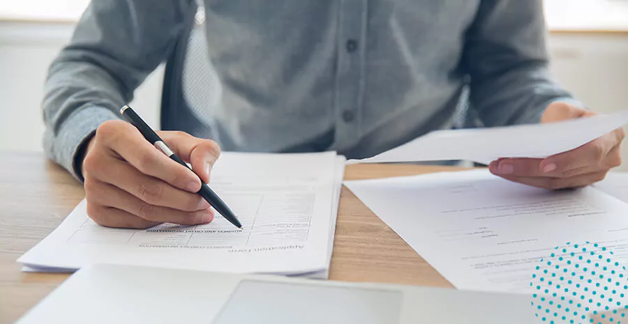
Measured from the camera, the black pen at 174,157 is 638 millimeters away.
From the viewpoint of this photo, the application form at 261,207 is 669 millimeters away.
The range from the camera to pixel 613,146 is 718 millimeters.
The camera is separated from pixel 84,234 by 623 millimeters.
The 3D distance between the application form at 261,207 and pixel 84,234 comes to 144 millimeters.
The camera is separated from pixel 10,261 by 592 millimeters.
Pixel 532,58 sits 954 millimeters from the camera.
